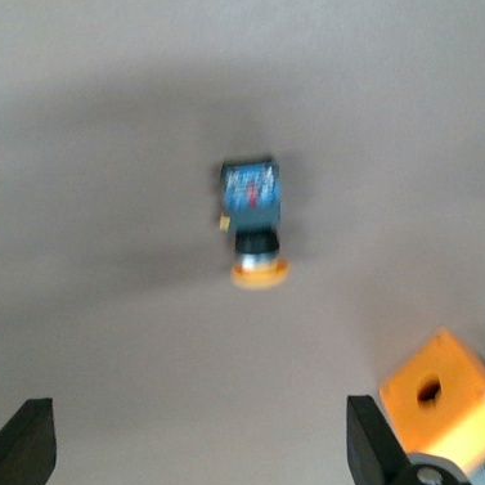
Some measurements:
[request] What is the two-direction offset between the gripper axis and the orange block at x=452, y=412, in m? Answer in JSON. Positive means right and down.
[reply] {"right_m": 0.150, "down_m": 0.076}
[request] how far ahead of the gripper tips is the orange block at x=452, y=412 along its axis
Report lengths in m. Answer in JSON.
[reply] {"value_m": 0.139}
